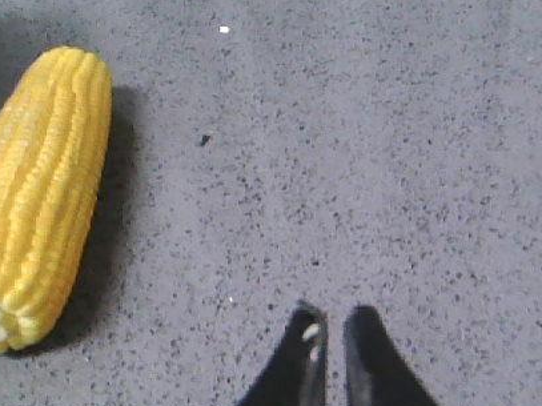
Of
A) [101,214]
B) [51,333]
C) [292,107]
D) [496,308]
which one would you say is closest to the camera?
[496,308]

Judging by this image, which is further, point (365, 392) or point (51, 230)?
point (51, 230)

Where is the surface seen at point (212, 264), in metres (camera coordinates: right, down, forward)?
(-0.023, 0.025, 0.268)

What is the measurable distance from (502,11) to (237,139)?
0.171 m

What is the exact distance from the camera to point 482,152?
288 millimetres

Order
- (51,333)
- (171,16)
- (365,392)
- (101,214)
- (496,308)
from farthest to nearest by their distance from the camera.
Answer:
(171,16)
(101,214)
(51,333)
(496,308)
(365,392)

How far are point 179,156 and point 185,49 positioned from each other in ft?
0.281

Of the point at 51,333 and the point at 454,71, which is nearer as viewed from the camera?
the point at 51,333

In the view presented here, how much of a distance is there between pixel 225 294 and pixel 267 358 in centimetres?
3.3

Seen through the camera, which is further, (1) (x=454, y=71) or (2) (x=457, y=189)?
(1) (x=454, y=71)

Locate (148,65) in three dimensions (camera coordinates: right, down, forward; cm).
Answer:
(-6.7, -7.6, 36.5)

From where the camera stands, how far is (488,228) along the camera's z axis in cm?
26.0

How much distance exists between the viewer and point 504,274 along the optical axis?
0.802 ft

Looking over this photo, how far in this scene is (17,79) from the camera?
0.371m

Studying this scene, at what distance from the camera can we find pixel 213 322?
0.822ft

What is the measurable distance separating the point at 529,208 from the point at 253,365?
129mm

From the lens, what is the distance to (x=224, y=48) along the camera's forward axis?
0.366 meters

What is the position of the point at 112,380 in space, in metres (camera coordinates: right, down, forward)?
(-0.055, 0.062, 0.241)

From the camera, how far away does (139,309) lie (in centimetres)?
25.9

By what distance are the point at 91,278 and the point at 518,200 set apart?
17.9cm

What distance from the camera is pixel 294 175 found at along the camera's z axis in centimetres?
29.5

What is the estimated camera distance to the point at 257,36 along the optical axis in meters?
0.371

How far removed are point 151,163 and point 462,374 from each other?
0.170 meters
